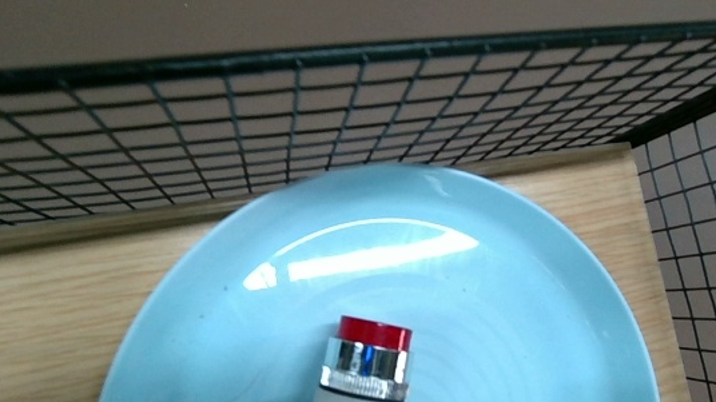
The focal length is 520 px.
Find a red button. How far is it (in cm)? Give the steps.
Position in the image: (374, 333)
Opposite edges: (339, 326), (408, 340)
Size in pixels = √((408 - 339)² + (340 - 326)²) = 70 px
Real size ≈ 2.1 cm
Distance = focal length × real size / size in pixels = 520 × 2.1 / 70 = 15.6 cm
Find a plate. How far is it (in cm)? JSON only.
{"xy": [525, 329], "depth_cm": 19.6}
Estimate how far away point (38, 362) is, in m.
0.161
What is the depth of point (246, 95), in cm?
11.6
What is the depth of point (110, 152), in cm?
13.4
